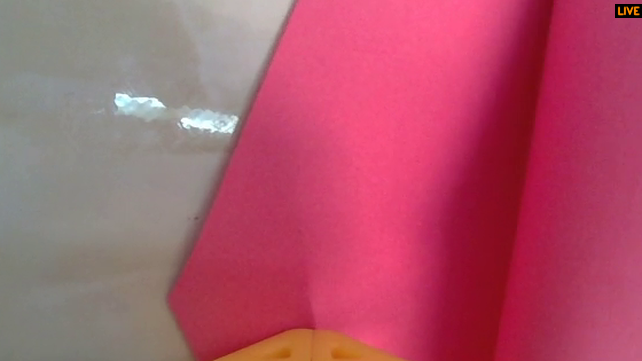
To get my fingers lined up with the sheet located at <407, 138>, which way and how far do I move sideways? right 0.7 inches
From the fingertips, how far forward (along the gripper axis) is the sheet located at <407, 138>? 0.6 inches
